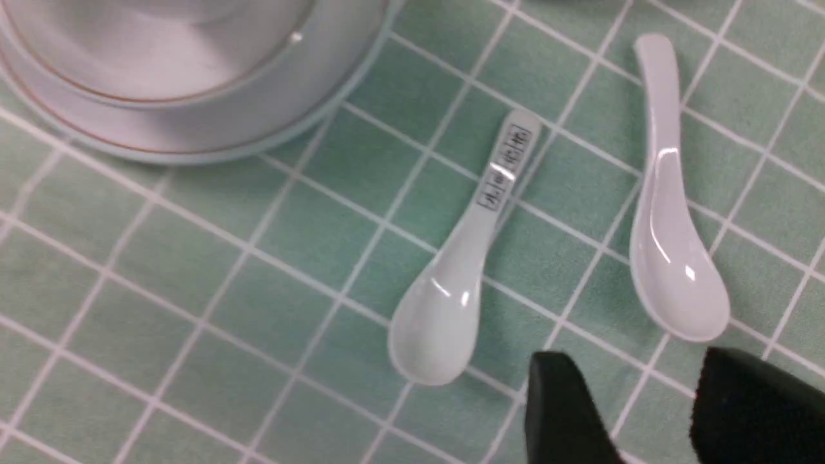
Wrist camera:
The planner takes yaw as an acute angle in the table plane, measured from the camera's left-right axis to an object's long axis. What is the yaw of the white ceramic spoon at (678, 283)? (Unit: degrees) 83
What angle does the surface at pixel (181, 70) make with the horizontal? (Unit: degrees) 12
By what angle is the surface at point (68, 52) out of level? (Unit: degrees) 72
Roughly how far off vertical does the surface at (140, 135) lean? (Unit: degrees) 88
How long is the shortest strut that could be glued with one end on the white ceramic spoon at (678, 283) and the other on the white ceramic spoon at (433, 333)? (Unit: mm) 47
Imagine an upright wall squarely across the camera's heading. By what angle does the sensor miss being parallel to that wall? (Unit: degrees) 85
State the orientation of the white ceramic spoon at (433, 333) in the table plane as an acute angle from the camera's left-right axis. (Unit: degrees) 70
